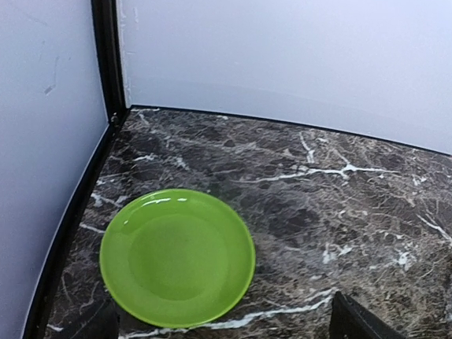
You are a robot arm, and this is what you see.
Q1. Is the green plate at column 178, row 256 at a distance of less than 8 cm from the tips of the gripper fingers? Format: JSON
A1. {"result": false}

